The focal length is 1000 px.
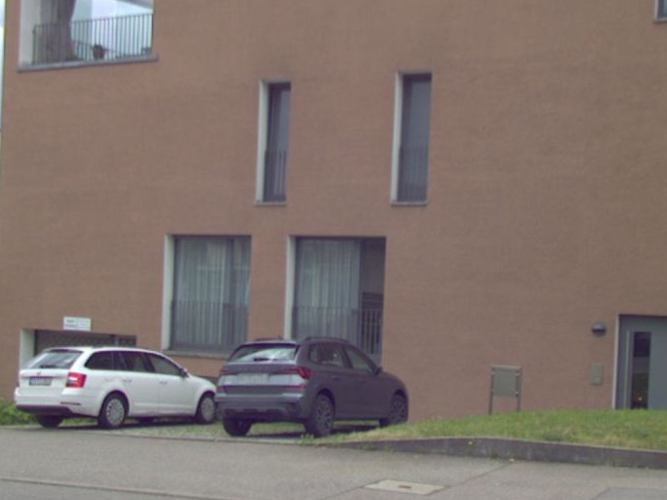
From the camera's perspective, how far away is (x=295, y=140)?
69.9 ft

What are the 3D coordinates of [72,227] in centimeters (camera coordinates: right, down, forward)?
(-618, -52, 2359)

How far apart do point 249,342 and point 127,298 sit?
3.38 m

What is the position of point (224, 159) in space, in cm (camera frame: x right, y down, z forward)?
(-238, -191, 2202)

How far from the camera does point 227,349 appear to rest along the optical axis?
869 inches

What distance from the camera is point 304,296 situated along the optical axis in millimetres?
21725

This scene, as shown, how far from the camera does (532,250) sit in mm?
19165

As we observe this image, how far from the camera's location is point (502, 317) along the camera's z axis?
19.3 metres

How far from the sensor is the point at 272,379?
48.9 ft

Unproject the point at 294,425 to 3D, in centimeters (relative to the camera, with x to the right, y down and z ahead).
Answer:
(-58, 249, 1458)

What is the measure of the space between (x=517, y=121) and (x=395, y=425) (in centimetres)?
622

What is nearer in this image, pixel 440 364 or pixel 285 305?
pixel 440 364

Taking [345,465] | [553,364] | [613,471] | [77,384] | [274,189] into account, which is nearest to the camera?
[613,471]

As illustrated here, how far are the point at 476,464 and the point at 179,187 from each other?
12146 mm

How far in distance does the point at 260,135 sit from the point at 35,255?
6.55 meters

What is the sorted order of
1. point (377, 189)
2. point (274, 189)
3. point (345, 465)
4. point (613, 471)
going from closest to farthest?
1. point (613, 471)
2. point (345, 465)
3. point (377, 189)
4. point (274, 189)

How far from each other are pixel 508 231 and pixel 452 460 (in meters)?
7.74

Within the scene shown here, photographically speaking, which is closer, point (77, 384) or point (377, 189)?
point (77, 384)

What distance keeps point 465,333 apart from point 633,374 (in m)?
3.16

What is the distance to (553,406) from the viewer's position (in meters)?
18.8

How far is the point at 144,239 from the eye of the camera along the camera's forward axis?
22728 millimetres

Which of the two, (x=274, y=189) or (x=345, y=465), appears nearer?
(x=345, y=465)

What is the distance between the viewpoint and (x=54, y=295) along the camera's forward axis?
77.9 ft
